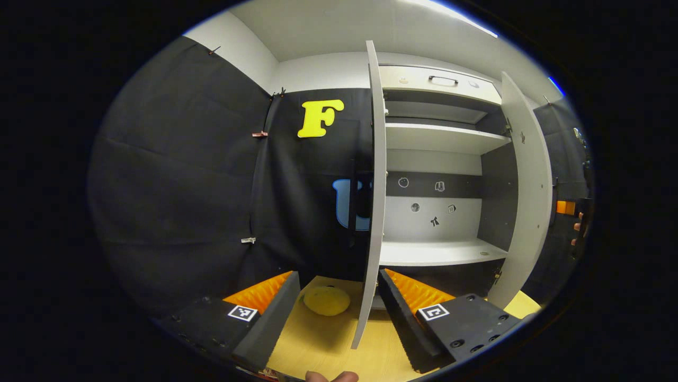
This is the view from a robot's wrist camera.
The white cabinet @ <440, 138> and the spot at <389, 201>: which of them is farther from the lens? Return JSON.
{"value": "spot at <389, 201>"}
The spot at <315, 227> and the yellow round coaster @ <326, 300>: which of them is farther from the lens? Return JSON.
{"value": "spot at <315, 227>"}
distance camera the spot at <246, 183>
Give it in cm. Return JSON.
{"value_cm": 88.8}
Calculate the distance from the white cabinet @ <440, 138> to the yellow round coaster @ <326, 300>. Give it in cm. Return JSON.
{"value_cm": 83.4}
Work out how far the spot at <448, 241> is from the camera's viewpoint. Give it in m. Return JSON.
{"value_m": 0.603}
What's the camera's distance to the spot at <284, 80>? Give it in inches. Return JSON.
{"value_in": 44.8}
